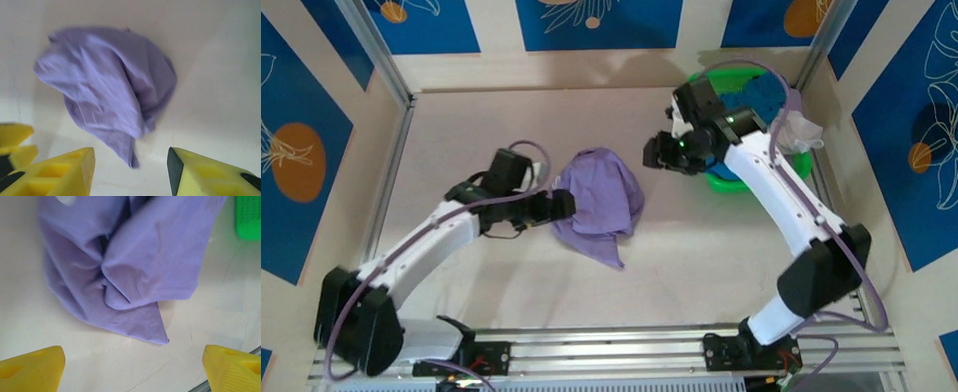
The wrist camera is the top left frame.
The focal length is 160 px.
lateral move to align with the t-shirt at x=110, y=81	Left 3 centimeters.
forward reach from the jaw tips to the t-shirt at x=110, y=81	16 centimeters.
